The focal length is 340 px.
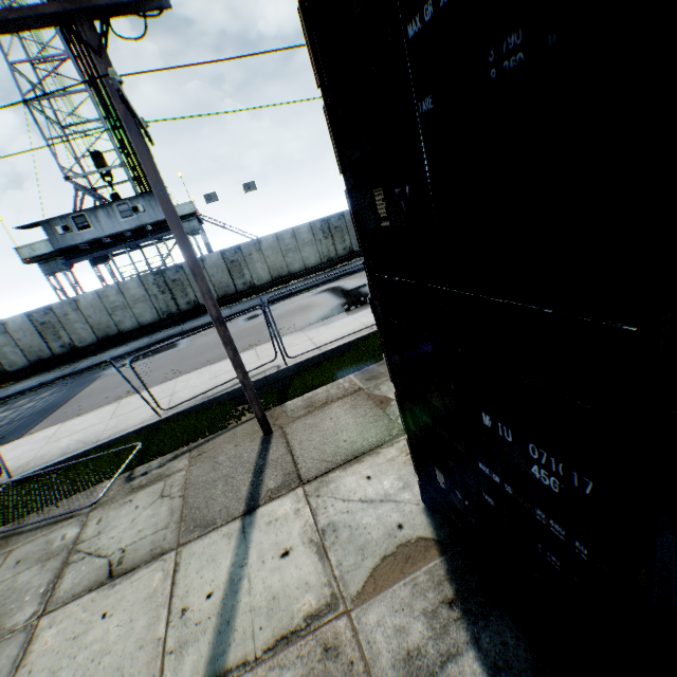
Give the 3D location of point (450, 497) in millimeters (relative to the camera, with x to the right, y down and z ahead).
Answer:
(1216, 1735, 3689)

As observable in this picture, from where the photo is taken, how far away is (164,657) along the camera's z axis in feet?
12.5

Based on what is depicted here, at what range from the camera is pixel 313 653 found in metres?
3.43

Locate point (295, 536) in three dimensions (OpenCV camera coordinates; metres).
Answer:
(-0.60, 2.78, 4.74)

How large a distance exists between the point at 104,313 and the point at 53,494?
15.6 m

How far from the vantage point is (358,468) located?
18.4 feet

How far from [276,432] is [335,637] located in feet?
13.5

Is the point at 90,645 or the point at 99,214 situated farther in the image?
the point at 99,214

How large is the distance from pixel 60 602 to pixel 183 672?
2.65 m

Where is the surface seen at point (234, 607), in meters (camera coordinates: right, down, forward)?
(-1.26, 3.25, 4.08)

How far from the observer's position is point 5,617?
4895mm

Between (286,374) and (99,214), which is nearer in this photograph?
(286,374)

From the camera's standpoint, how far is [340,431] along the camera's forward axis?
6645mm

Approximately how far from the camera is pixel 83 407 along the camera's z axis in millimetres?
12766

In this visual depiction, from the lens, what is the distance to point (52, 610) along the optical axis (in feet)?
15.6

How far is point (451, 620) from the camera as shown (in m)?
3.36

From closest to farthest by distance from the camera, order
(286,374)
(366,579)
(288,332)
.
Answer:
(366,579) < (286,374) < (288,332)

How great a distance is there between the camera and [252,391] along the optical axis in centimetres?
686

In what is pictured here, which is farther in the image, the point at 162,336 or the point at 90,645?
the point at 162,336

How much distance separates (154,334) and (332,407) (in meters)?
17.0

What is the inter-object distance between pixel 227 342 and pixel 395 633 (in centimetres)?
496

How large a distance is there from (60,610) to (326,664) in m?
4.06

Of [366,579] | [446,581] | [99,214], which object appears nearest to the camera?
[446,581]
